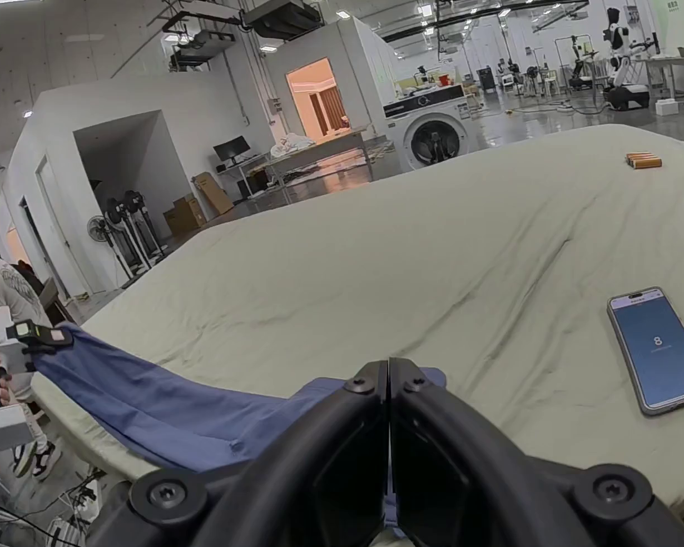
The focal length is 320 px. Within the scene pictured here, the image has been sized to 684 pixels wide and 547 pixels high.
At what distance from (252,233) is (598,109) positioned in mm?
5333

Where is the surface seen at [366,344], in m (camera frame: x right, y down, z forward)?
(0.030, 0.094, 0.412)

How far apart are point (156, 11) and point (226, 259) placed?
8342 mm

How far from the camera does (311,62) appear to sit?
6.143 metres

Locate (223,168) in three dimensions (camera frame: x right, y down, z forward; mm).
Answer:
(-2501, -2055, 6024)

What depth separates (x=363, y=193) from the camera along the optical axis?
107.8 cm

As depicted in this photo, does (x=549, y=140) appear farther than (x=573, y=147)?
Yes

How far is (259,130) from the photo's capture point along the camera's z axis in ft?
21.540

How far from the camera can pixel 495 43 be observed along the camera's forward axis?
234.30 inches

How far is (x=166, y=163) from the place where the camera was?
5.318m

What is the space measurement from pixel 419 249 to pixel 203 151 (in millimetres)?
6370

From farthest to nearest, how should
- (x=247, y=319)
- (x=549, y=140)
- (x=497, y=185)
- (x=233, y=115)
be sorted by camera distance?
(x=233, y=115) > (x=549, y=140) > (x=497, y=185) > (x=247, y=319)

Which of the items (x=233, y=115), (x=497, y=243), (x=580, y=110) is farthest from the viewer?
(x=233, y=115)

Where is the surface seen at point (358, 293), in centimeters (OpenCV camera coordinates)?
(2.7, 3.3, 53.0)

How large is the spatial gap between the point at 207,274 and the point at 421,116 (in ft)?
5.761

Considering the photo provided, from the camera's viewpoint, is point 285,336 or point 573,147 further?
point 573,147

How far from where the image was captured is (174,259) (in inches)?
49.74

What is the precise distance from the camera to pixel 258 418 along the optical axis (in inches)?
13.99

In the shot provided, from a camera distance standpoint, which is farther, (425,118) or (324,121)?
(324,121)

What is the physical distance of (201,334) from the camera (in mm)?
603

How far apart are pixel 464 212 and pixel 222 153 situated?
20.501 feet

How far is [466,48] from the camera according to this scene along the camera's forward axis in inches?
248.33

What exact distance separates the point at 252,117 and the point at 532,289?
740.0 cm
